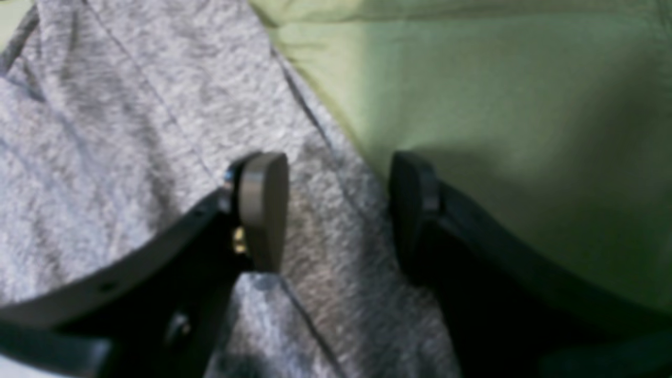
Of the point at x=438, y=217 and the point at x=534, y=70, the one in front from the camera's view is the point at x=438, y=217.
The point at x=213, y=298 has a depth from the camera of 0.079 metres.
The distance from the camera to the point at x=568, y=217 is 0.110 metres.
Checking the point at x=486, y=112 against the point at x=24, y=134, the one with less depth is the point at x=486, y=112.
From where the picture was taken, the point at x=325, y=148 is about 0.127 metres away.
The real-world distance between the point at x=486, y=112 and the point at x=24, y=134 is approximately 0.228 metres.
